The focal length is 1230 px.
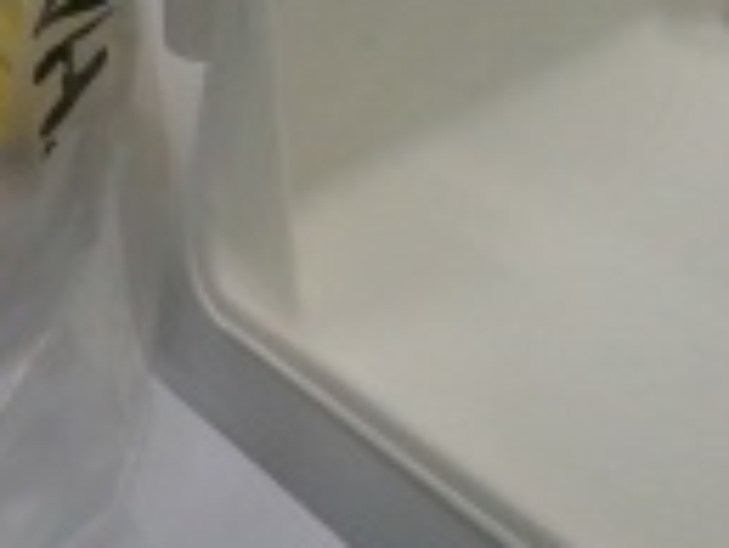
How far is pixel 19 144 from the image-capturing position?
0.917 feet

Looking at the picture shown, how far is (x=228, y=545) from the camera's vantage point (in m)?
0.222

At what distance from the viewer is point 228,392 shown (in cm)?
23.9

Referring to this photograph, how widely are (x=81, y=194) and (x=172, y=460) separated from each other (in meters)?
0.058

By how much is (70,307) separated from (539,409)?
106mm

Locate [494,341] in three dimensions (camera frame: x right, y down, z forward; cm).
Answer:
(2.5, 1.4, 26.8)

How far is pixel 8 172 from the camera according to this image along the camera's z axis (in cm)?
27.7

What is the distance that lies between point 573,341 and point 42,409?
4.96 inches

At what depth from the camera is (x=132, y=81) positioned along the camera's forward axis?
246 millimetres

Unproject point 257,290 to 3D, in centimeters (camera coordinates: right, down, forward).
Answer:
(-2.2, 0.3, 24.6)

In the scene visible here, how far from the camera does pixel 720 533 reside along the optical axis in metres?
0.235

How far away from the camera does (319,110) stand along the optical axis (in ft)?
0.947

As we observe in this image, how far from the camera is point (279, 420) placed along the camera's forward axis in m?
0.230

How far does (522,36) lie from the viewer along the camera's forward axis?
330 mm

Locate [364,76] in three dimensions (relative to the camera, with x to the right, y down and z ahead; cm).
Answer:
(-0.2, -4.5, 29.4)

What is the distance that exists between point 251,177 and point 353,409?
0.161ft

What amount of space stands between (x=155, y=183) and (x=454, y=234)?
74 mm

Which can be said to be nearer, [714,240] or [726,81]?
[714,240]

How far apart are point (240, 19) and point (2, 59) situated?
0.382 feet
